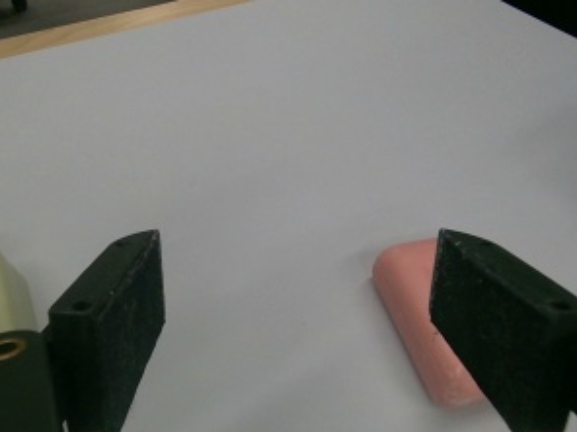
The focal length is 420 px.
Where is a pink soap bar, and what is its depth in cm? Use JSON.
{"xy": [404, 267], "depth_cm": 19.9}
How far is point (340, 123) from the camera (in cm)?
30.7
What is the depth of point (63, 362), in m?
0.068
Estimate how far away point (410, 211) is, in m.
0.258
